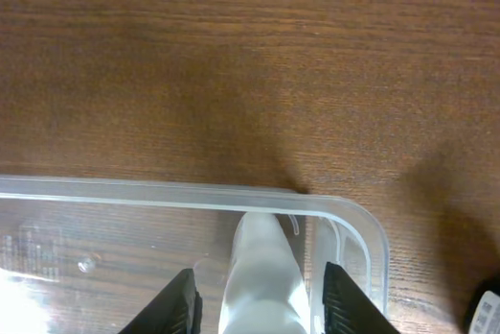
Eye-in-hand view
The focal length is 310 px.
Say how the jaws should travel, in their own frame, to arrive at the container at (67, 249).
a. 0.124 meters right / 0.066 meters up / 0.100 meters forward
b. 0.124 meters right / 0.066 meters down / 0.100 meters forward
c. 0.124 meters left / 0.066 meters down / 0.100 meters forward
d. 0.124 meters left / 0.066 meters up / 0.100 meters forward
c
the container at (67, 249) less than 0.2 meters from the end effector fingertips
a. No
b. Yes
b
